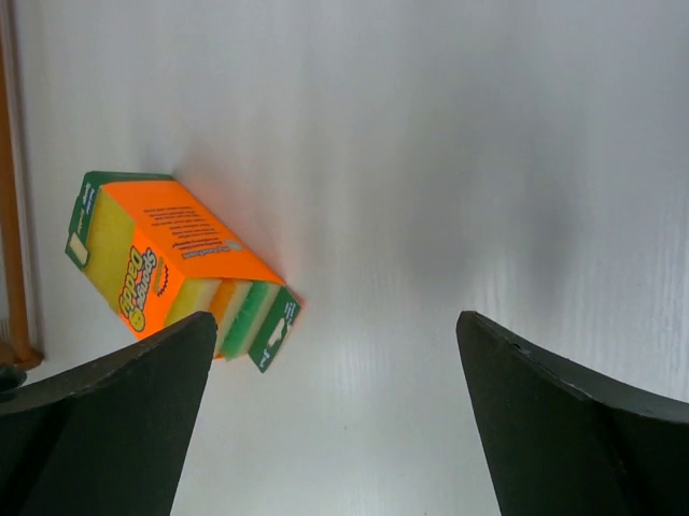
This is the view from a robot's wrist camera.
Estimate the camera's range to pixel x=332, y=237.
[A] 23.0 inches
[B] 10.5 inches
B
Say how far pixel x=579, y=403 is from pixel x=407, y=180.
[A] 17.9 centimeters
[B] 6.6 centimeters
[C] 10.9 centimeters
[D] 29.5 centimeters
A
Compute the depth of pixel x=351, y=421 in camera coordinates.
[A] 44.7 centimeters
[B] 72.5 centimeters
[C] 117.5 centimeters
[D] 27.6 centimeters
D
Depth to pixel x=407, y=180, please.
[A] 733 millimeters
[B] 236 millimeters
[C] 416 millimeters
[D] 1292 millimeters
B
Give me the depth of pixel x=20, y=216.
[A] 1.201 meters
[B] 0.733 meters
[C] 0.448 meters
C
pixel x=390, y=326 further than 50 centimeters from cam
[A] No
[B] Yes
A
